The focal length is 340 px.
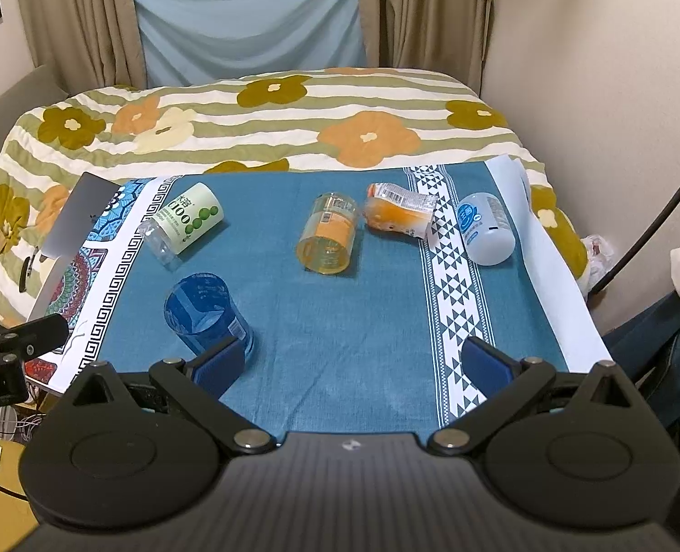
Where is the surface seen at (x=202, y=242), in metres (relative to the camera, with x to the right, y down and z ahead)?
(-0.188, -0.044, 0.435)

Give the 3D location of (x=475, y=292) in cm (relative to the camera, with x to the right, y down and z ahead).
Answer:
(15.7, 2.0, 37.3)

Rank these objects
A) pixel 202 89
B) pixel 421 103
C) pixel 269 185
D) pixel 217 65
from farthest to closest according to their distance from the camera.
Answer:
pixel 217 65 > pixel 202 89 > pixel 421 103 > pixel 269 185

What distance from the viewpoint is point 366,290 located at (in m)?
0.38

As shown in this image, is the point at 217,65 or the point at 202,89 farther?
the point at 217,65

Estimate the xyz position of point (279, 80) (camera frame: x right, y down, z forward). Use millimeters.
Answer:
(-235, -740, 1120)

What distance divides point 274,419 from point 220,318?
11.2 cm

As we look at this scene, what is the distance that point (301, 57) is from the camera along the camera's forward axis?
1396 millimetres

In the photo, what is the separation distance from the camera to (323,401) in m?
0.31

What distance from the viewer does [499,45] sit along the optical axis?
40.22 inches

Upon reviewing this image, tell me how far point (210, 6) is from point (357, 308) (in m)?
1.62

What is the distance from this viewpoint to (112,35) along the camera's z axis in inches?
40.02

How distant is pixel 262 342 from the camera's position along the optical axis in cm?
34.7

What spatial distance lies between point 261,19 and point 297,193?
1332 mm

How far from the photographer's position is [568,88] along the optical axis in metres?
0.71

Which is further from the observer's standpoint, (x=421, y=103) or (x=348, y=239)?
(x=421, y=103)

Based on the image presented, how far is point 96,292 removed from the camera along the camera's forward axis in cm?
38.9

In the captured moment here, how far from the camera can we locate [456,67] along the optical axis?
1294 mm

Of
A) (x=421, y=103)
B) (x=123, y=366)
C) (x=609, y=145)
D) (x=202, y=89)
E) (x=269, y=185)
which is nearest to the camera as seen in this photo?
(x=123, y=366)

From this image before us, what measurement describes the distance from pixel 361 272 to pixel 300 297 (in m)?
0.08

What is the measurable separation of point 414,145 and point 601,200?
1.791 feet

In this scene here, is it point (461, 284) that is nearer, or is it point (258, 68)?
point (461, 284)

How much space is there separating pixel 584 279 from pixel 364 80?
99.2 cm
